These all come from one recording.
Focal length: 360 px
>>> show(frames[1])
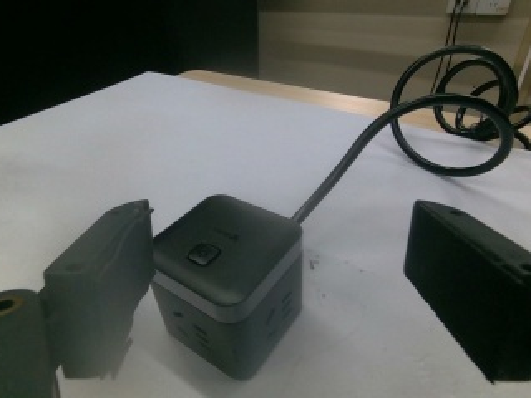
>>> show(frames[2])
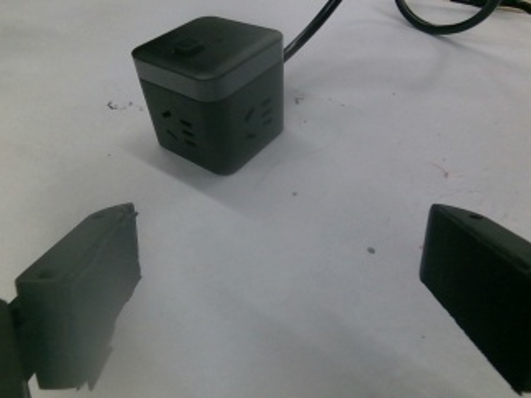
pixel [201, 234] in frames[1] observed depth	17.0 cm.
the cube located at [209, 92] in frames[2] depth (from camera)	15.7 cm.
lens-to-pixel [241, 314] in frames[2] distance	13.9 cm.
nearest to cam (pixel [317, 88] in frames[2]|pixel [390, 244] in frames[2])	Pixel [390, 244] in frames[2].
